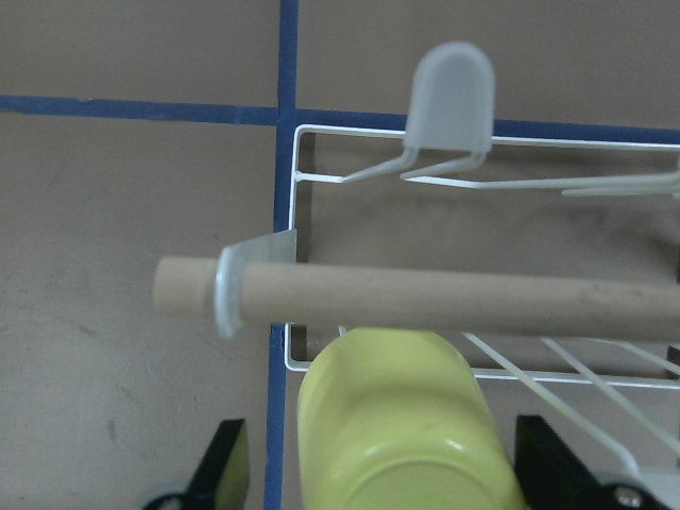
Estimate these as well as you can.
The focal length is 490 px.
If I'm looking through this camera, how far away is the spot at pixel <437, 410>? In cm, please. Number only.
13.0
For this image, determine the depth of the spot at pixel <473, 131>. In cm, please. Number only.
11.6
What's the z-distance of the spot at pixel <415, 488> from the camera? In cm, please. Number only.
11.9
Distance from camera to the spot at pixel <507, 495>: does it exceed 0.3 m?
no
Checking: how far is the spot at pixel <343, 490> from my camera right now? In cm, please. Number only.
12.0
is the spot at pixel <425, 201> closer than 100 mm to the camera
no
